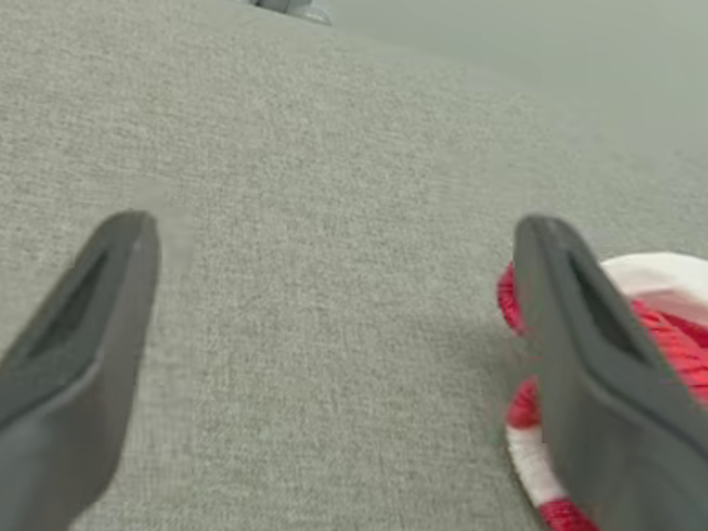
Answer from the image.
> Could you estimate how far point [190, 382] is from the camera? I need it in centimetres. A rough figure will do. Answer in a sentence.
The camera is 22 centimeters from point [190, 382].
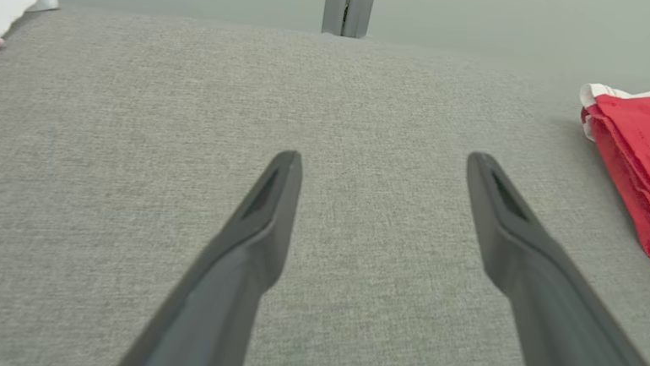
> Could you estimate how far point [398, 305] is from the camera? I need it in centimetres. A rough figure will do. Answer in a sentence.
The camera is 17 centimeters from point [398, 305].
